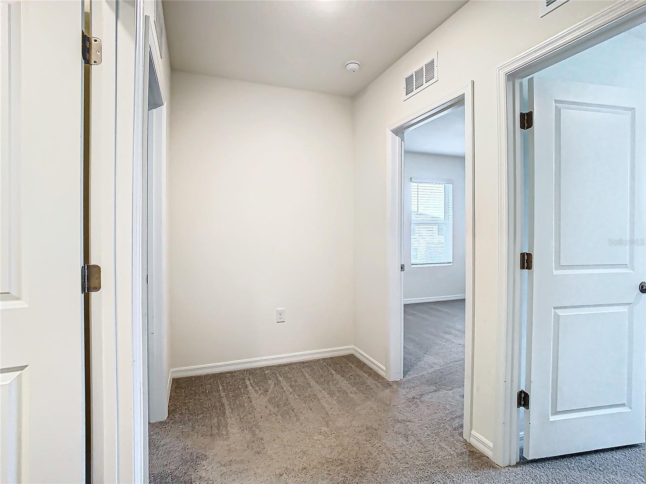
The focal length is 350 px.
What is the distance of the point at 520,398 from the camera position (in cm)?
185

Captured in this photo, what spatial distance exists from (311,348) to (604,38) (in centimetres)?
297

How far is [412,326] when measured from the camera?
4.68 meters

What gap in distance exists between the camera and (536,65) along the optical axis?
1.64m

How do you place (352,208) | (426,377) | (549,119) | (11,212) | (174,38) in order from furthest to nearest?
(352,208)
(426,377)
(174,38)
(549,119)
(11,212)

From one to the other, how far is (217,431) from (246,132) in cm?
236

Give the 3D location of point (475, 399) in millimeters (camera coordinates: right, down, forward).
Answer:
(852, 884, 1983)

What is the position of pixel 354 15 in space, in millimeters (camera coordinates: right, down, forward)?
(194, -1396, 2180)

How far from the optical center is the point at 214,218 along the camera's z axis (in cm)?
306

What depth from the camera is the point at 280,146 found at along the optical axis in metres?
3.27

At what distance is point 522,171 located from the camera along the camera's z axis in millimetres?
1804

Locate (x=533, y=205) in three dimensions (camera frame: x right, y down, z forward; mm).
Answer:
(1075, -187, 1806)

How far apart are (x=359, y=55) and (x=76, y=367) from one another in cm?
260

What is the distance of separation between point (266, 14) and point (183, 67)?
1.05 metres

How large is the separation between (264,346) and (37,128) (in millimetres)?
2547

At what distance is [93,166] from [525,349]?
2091mm

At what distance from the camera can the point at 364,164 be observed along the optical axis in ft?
10.8

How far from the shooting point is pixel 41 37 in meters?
1.07

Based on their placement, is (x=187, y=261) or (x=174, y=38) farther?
(x=187, y=261)

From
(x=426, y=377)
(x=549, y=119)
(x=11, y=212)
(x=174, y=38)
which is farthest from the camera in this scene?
(x=426, y=377)

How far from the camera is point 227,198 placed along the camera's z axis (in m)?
3.10

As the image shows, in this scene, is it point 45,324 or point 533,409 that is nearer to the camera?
point 45,324

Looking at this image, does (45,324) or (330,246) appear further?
(330,246)
